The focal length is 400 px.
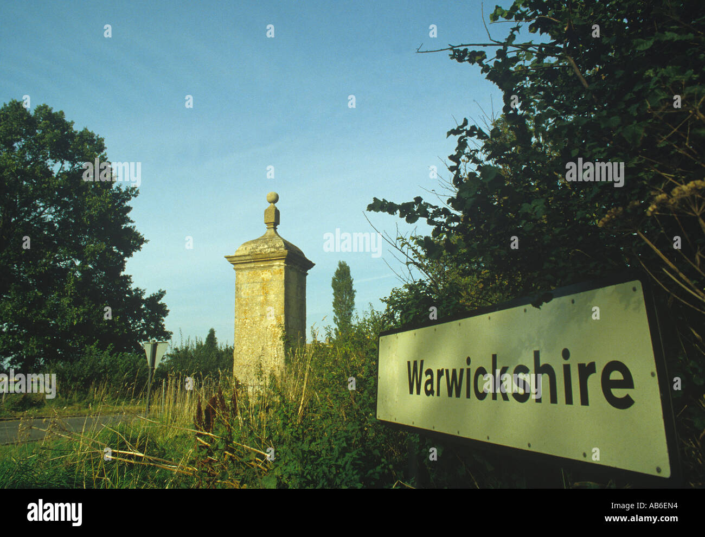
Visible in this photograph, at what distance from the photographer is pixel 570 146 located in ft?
5.35

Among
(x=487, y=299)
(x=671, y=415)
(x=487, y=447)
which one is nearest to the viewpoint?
(x=671, y=415)

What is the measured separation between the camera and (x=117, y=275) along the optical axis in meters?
22.1

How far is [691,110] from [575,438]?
1.09 m

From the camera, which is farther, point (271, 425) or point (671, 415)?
point (271, 425)

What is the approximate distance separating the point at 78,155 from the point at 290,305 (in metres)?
21.8

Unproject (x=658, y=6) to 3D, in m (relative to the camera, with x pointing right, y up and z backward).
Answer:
(1.21, 1.04, -1.58)

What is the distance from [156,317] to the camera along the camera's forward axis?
23219 mm

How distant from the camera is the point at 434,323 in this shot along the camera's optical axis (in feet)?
7.52

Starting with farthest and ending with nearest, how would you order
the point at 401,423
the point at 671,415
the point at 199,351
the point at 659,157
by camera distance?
the point at 199,351, the point at 401,423, the point at 659,157, the point at 671,415

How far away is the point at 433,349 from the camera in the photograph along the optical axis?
2.24 meters

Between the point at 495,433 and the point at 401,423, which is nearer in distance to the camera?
the point at 495,433

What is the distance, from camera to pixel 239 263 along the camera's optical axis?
618 centimetres

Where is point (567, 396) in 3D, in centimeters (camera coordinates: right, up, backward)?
(75, -44, -137)

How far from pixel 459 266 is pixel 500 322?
701mm

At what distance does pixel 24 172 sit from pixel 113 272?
6.16 meters

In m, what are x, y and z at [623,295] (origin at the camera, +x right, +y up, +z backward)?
(0.86, -0.09, -1.25)

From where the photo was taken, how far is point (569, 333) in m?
1.42

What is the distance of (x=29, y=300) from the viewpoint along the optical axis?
57.8 feet

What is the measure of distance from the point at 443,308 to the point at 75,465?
177 inches

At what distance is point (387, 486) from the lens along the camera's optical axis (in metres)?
3.16

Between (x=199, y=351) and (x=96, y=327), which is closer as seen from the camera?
(x=199, y=351)

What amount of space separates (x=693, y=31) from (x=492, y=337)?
140cm
